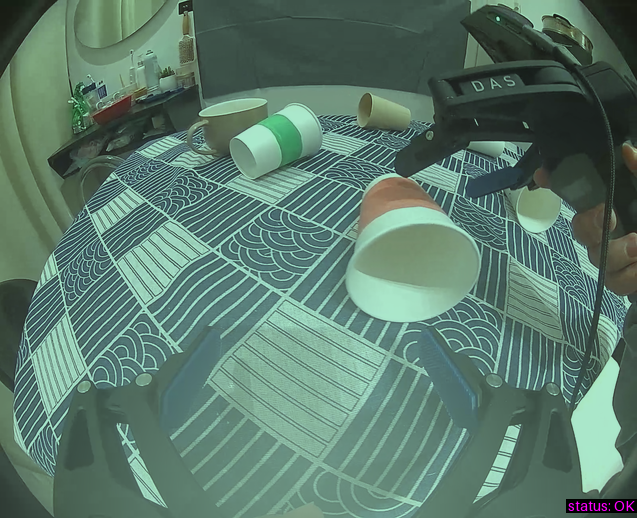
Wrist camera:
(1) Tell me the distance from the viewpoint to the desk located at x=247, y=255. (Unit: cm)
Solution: I'd say 18.4 cm.
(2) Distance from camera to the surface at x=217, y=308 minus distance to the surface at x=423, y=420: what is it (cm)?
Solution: Roughly 4.6 cm farther from the camera.
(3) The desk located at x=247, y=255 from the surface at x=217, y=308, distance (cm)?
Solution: They're about 5.0 cm apart.
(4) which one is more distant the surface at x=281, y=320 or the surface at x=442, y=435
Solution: The more distant is the surface at x=281, y=320.
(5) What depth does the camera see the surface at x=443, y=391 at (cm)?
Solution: The camera is 8.0 cm from the surface at x=443, y=391.
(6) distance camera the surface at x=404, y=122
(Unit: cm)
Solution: 38.5 cm from the camera.
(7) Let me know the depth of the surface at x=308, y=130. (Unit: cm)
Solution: It's about 25.1 cm away.
